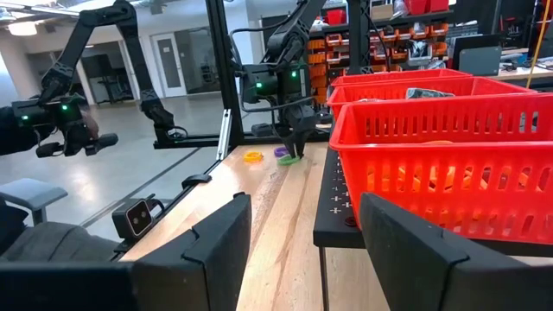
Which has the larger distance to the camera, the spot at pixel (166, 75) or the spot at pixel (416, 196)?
The spot at pixel (166, 75)
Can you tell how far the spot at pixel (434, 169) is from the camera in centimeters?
15.6 centimetres
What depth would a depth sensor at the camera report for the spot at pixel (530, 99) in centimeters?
20.6 centimetres
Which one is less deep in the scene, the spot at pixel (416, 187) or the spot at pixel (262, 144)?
The spot at pixel (416, 187)
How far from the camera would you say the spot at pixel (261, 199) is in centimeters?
52.5 centimetres
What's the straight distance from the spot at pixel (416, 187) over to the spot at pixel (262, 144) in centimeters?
68.7 centimetres
